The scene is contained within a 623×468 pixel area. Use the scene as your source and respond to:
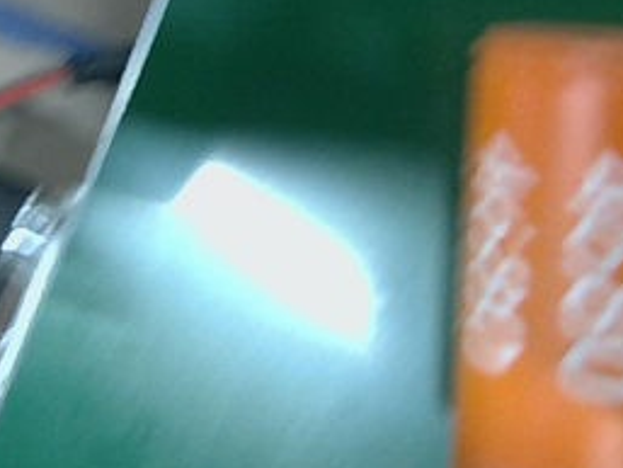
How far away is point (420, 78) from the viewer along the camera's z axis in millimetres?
190

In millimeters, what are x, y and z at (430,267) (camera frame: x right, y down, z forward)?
(21, 6, 200)

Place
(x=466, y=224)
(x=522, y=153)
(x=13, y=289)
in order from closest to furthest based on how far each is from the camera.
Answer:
(x=522, y=153) → (x=466, y=224) → (x=13, y=289)

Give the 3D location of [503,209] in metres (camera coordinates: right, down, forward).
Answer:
(0.030, -0.004, 0.177)

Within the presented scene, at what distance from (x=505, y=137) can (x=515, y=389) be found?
1.56 inches

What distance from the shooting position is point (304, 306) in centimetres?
20.3

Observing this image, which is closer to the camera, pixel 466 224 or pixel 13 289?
pixel 466 224

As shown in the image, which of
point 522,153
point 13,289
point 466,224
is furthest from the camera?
point 13,289

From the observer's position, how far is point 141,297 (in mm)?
204

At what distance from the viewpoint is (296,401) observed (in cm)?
20.8

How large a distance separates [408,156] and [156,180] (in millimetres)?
44

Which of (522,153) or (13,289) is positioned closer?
(522,153)

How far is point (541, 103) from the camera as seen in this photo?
0.17 m

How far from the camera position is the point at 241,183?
0.20 m

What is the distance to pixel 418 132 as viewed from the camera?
0.633 feet

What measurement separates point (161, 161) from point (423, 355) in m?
0.06

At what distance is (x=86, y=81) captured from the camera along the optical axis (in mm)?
265

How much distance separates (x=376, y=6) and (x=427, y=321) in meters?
0.06

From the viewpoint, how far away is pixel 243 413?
210 mm

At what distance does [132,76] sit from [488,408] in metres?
0.08

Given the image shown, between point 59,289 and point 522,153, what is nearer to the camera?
point 522,153

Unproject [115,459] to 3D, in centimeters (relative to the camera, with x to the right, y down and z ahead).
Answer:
(-3.7, 4.2, 21.3)

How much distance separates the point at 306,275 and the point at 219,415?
0.03 m
